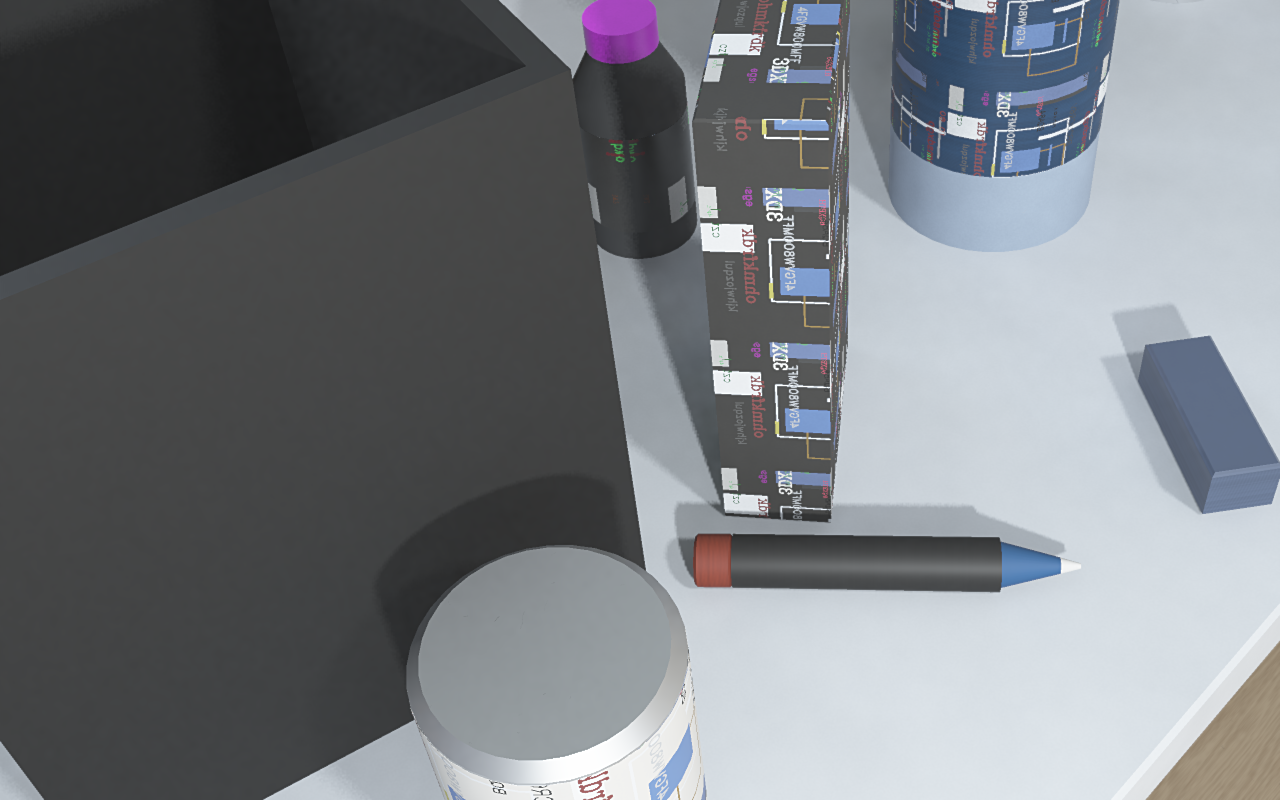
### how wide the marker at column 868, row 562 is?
roughly 1.8 cm

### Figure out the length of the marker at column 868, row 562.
roughly 13.2 cm

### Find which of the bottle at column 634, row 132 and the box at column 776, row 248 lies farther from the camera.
the bottle

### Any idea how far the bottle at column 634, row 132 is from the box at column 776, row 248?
roughly 17.3 cm

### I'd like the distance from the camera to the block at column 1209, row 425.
roughly 53.7 cm

